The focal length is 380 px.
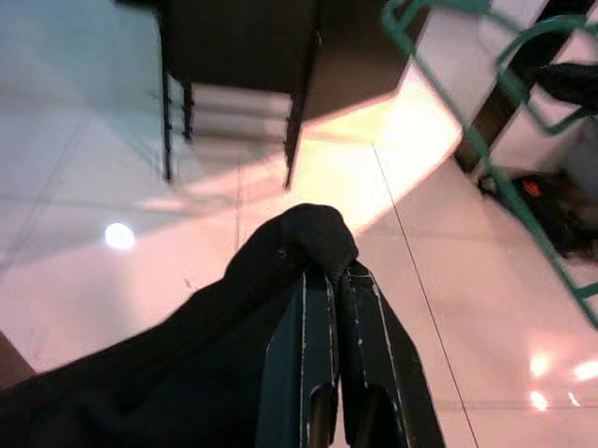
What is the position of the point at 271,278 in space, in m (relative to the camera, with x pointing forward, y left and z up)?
(0.120, 0.010, -0.018)

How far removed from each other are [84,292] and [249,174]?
1.890 ft

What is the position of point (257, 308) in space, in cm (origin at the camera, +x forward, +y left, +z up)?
(12.3, 1.5, -2.8)

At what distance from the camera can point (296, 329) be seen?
0.242 ft

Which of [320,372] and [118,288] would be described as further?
[118,288]

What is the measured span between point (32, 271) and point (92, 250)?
12.8 centimetres

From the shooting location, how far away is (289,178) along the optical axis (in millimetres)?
1204

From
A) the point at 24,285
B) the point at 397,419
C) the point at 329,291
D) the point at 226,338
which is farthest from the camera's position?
the point at 24,285

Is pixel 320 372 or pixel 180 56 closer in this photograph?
pixel 320 372

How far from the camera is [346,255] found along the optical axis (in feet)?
0.319

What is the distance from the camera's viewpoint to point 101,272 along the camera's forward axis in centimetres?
88.0

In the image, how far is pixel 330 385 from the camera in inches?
2.58

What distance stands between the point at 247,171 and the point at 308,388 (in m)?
1.179

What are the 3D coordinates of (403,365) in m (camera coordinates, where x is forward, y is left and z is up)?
(0.070, -0.019, -0.027)

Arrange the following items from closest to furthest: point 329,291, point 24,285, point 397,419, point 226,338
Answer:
point 397,419
point 329,291
point 226,338
point 24,285

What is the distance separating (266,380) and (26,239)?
104.1cm

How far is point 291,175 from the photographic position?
3.945 feet

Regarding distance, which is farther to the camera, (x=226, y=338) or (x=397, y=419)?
(x=226, y=338)

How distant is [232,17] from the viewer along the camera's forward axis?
857 mm

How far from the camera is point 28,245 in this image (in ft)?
2.868

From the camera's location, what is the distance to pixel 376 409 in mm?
67
